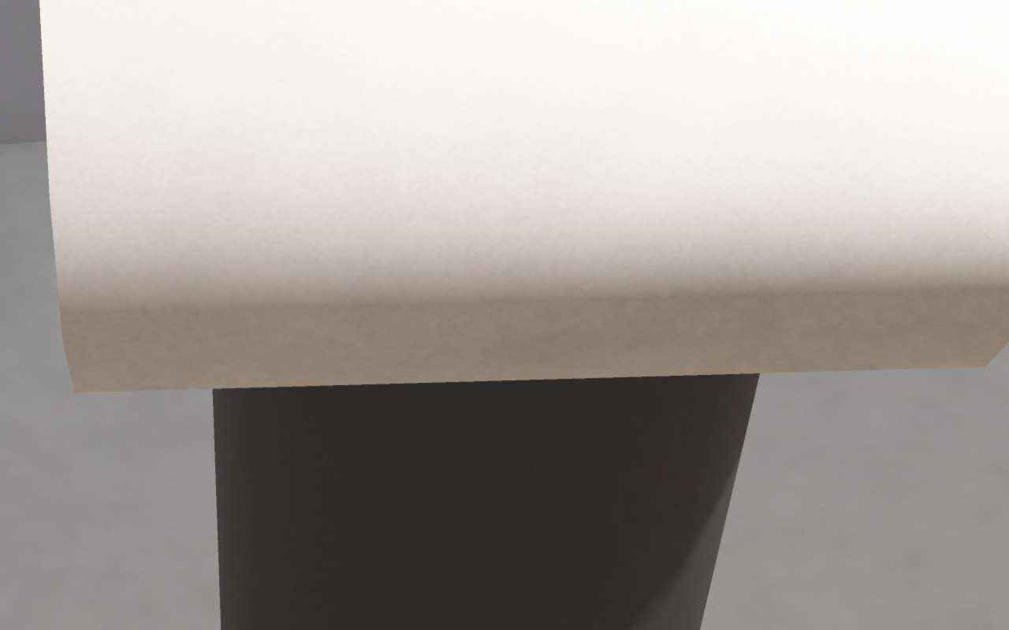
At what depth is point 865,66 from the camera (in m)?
0.308

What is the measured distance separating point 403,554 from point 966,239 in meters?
0.105

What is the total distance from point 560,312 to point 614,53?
0.034m

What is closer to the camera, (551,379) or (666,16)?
(666,16)

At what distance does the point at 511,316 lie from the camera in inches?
12.78

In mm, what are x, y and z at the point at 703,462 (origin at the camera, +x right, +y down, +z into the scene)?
(27, 20, 394)

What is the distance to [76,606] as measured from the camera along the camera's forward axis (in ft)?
7.536

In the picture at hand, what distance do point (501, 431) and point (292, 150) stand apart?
2.81 inches

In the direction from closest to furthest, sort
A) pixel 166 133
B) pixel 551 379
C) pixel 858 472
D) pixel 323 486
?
pixel 166 133 < pixel 551 379 < pixel 323 486 < pixel 858 472

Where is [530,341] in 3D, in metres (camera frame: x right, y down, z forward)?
(0.003, 0.003, 0.331)

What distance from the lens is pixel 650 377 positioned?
364mm

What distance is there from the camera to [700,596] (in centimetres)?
44.4

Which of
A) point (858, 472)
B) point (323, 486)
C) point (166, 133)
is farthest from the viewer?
point (858, 472)

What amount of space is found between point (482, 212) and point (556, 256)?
0.037ft

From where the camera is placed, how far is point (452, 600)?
39.9cm

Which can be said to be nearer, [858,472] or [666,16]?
[666,16]

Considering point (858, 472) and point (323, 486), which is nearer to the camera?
point (323, 486)

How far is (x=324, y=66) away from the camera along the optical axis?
302 mm

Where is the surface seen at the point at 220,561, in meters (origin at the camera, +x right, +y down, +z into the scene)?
(-0.044, 0.038, 0.453)

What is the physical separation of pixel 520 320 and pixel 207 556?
6.731 feet

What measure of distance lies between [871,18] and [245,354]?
0.081 metres

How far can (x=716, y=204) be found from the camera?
31.4 centimetres

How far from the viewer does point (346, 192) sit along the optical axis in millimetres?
308
